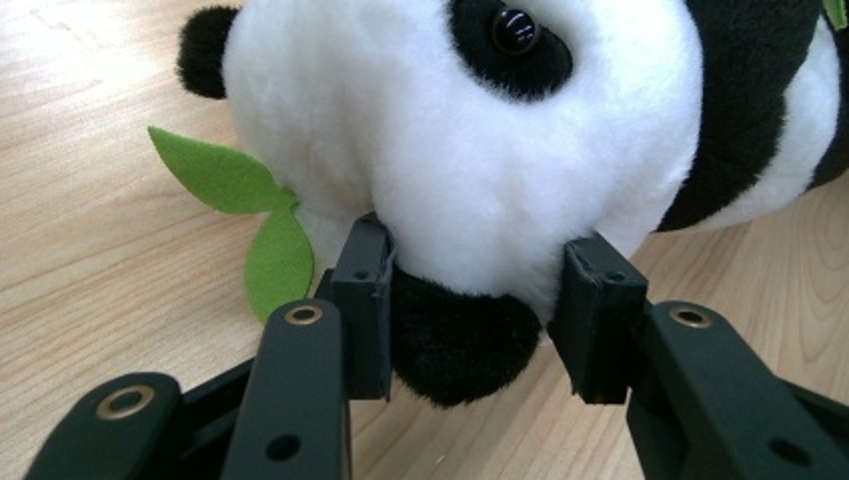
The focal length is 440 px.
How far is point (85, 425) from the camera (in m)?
0.052
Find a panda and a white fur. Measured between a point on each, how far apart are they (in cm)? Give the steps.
Panda: pixel (523, 125), depth: about 9.4 cm
White fur: pixel (491, 175), depth: about 9.7 cm
Gap across the image: about 1.3 cm
Depth gap = 9.7 - 9.4 = 0.3 cm
Distance = sqrt(gap across the image^2 + depth gap^2) = sqrt(1.3^2 + 0.3^2) = 1.3 cm
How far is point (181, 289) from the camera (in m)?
0.134
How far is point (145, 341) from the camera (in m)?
0.123
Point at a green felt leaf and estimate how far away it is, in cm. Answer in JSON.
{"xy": [219, 173], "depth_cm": 12.5}
